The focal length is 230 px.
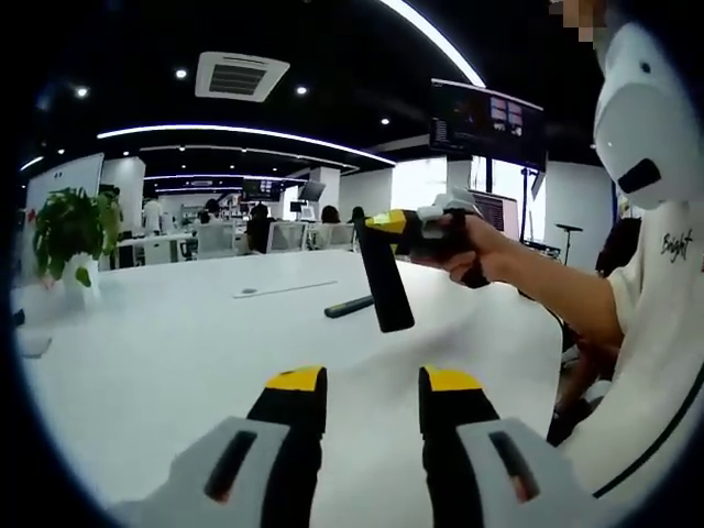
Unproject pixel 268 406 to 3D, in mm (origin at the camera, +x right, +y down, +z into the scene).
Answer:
(-38, 53, 71)

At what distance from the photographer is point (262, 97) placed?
6.565 feet

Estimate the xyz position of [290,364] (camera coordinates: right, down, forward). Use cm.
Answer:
(-9.6, 11.8, 25.4)

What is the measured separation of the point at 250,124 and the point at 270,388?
14.653 feet

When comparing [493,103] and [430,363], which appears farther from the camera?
[493,103]

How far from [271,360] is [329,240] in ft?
8.727

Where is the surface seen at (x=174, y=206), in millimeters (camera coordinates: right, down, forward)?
(-5263, -1658, 4427)

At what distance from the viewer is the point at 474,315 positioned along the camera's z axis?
0.437m

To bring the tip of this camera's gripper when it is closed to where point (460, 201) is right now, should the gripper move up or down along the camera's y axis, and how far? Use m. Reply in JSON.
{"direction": "up", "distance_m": 0.148}

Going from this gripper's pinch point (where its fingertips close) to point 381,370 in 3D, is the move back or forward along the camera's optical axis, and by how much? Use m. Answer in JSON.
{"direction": "forward", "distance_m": 0.135}

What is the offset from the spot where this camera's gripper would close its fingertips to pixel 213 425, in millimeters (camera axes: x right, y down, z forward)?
(-135, 89, 10)

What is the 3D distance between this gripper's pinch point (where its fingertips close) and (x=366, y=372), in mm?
148

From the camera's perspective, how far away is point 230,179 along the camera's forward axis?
5.316 metres

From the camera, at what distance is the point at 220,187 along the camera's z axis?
16.978 ft

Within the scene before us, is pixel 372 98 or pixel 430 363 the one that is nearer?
pixel 430 363

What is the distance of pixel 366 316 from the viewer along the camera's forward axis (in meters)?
0.423

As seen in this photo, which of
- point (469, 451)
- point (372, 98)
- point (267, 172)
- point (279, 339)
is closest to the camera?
point (469, 451)

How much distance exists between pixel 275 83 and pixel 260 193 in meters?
1.646

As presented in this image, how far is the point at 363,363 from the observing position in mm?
271

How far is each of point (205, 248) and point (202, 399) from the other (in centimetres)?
250.9

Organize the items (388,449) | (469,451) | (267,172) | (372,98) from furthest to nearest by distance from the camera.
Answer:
(267,172) > (372,98) > (388,449) > (469,451)

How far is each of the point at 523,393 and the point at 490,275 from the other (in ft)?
0.516

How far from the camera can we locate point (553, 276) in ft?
0.724

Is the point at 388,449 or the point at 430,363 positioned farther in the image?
the point at 430,363

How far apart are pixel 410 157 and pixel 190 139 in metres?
5.154

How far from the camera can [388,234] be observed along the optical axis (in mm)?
282

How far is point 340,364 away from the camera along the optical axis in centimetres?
26.5
